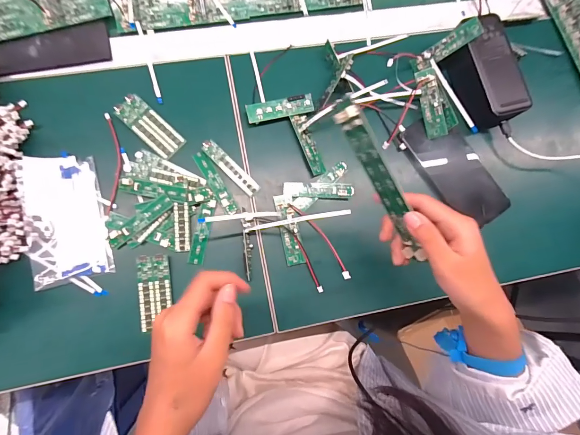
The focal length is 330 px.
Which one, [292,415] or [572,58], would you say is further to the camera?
[572,58]

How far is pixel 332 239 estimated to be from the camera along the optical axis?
1.310ft

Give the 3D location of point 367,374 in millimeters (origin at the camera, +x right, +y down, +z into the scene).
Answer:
(104, 214, 458)

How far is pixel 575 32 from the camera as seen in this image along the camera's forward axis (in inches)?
18.53

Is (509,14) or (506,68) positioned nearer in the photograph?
(506,68)

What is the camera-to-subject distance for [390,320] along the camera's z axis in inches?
32.80

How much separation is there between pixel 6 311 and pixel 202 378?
25.7cm

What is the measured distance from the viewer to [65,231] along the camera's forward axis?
0.35 meters

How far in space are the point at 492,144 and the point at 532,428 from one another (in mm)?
328

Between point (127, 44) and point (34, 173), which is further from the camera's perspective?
point (127, 44)

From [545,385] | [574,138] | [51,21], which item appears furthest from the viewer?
[574,138]

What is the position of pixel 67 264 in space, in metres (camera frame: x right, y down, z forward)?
(-0.245, 0.052, 0.348)

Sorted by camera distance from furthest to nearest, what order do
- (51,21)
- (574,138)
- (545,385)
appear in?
(574,138) → (51,21) → (545,385)

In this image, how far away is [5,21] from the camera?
0.36 metres

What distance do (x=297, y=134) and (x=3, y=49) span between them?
1.190ft

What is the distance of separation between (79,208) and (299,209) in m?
0.25

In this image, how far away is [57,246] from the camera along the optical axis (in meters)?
0.35

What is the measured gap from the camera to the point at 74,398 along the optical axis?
532 millimetres

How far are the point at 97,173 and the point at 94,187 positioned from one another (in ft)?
0.06

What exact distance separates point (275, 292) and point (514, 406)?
249 mm

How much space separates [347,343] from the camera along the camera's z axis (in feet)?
1.68

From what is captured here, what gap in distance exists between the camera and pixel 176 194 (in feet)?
1.18

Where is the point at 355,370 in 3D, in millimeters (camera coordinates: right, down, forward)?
(87, 208, 454)
